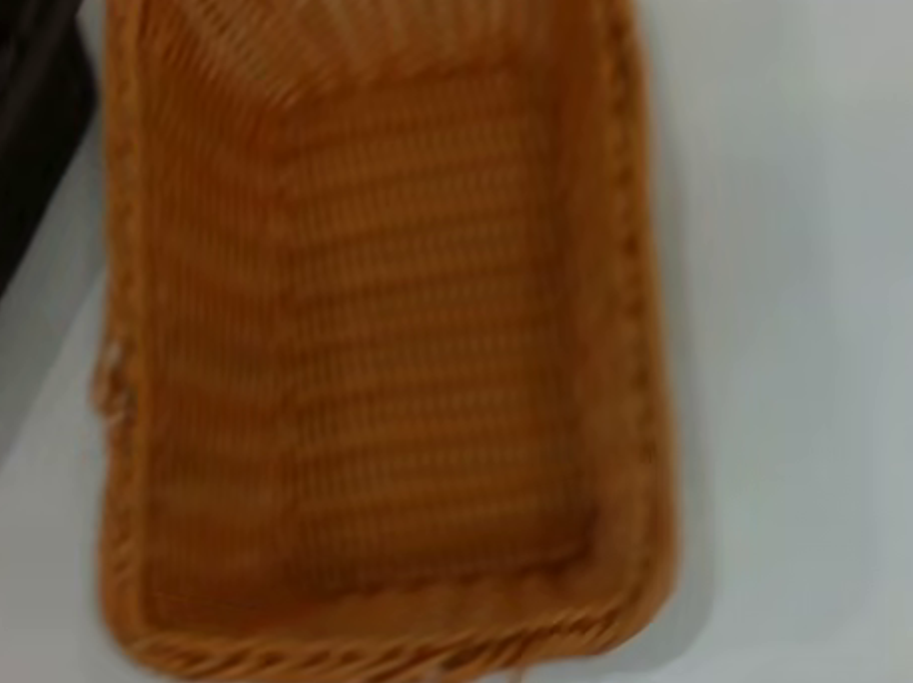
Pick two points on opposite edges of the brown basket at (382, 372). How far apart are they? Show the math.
Actual size ≈ 20.2 cm
Edges: (108, 321), (656, 321)
Size in the image = 656 - 108 = 548 px
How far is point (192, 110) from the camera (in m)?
0.511
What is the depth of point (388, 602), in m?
0.464
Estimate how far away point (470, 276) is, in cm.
50.4
